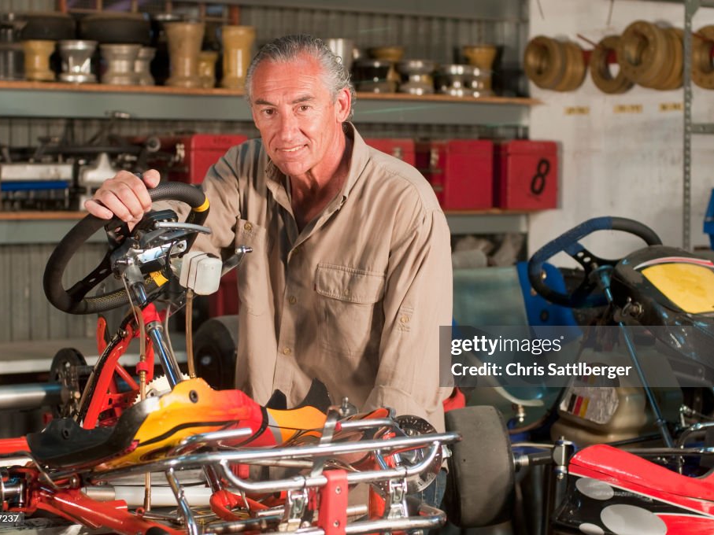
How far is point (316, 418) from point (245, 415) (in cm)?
20

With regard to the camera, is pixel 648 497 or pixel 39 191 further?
pixel 39 191

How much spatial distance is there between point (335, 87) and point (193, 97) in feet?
9.17

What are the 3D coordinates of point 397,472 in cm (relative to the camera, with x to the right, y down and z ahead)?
(6, 29, 154)

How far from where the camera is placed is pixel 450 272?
221 centimetres

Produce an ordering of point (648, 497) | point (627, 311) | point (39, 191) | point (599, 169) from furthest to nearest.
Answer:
point (599, 169)
point (39, 191)
point (627, 311)
point (648, 497)

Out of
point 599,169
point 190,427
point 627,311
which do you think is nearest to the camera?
point 190,427

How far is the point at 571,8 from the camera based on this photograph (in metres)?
5.73

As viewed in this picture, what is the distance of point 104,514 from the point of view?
1725 mm

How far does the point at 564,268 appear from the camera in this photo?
3804mm

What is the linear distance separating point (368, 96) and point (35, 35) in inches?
61.8

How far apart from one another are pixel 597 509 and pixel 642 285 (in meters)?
1.01

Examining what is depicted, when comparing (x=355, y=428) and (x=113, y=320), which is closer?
(x=355, y=428)

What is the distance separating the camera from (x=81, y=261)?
5012mm

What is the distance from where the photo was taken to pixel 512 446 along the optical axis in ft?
9.36

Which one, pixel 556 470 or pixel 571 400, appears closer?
pixel 556 470

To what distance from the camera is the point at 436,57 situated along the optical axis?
5811 millimetres

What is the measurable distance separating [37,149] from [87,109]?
1.16ft

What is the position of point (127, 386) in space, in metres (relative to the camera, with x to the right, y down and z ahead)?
(-0.67, 0.35, 3.17)

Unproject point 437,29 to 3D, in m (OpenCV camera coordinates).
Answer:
(0.43, -1.27, 5.79)

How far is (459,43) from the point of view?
588 centimetres

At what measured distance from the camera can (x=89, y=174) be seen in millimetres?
4449

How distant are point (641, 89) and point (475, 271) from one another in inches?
77.4
